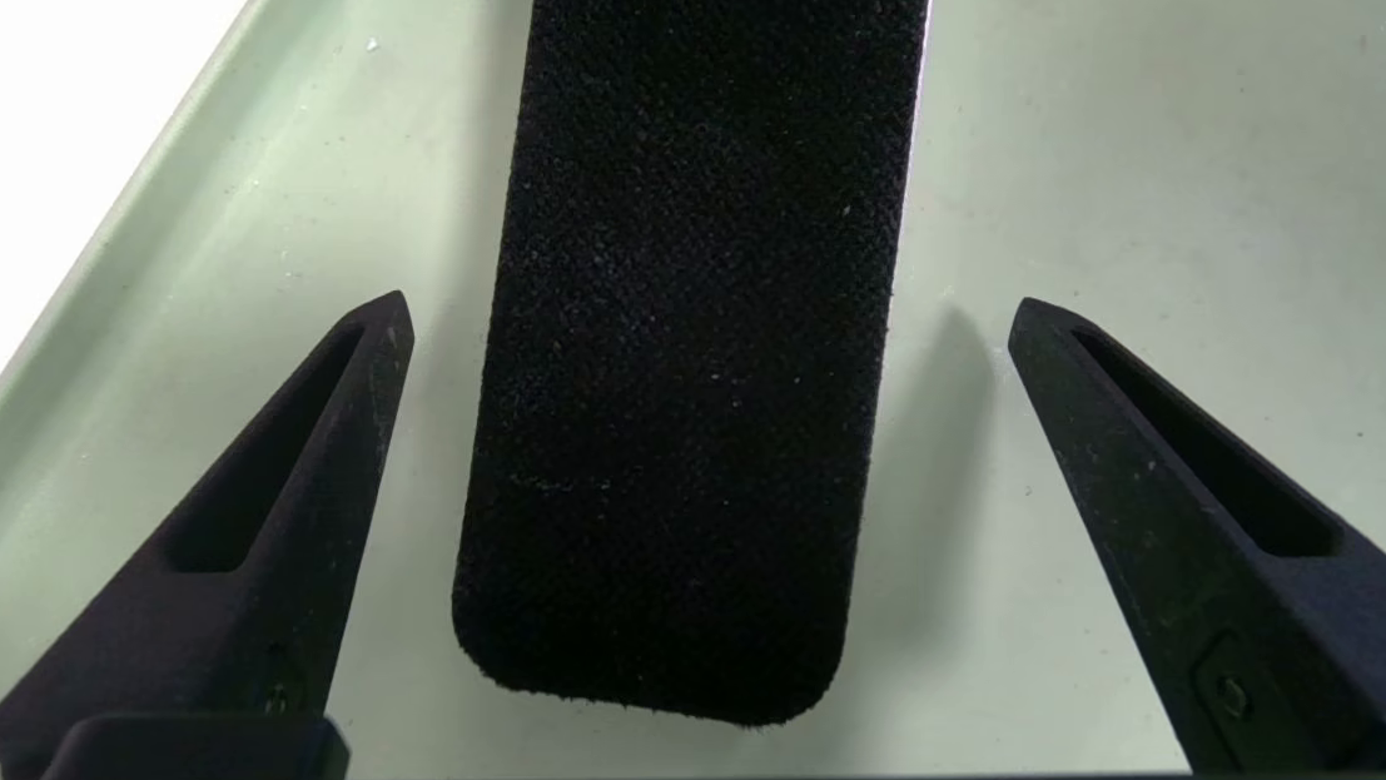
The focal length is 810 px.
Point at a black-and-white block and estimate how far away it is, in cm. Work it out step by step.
Position in the image: (691, 308)
Edges: (499, 265), (887, 316)
Size in the image = sqrt((887 - 499)**2 + (316 - 265)**2) = 391 px
Physical size ~ 5.5 cm
Depth = focal length * physical size / size in the image = 810 * 5.5 / 391 = 11.4 cm
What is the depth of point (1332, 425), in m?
0.136
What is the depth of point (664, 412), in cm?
11.3
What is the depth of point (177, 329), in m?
0.148
